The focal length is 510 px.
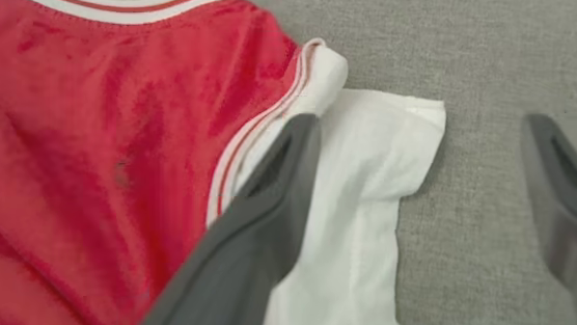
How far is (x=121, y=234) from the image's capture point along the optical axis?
0.647 ft

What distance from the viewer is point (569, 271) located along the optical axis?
0.077 meters

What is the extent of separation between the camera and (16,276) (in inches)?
7.43

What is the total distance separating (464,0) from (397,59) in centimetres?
5.4

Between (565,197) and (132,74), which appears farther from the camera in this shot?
(132,74)

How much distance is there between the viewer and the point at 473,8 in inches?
9.38

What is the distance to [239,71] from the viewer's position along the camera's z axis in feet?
0.738

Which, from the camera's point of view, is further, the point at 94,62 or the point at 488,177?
the point at 94,62

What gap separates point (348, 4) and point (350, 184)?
0.366 feet

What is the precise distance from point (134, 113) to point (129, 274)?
0.231 feet

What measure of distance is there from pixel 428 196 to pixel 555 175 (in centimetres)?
11.1

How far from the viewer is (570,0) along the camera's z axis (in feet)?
0.754

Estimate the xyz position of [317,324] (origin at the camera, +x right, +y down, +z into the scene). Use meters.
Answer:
(0.010, 0.051, 0.169)

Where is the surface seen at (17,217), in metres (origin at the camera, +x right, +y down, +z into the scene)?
(-0.090, 0.017, 0.199)

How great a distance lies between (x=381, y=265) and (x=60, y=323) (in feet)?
0.327

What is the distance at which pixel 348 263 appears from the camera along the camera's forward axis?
0.185m

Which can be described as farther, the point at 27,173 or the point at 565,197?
the point at 27,173

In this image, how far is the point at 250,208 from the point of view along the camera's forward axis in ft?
0.278

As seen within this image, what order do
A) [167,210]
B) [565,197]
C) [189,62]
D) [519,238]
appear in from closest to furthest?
[565,197] < [519,238] < [167,210] < [189,62]

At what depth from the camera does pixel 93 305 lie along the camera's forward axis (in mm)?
179

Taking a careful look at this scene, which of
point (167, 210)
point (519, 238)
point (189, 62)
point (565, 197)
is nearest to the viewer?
point (565, 197)

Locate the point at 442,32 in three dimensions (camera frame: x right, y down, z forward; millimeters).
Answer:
(73, -63, 234)

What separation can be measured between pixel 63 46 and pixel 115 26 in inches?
0.94
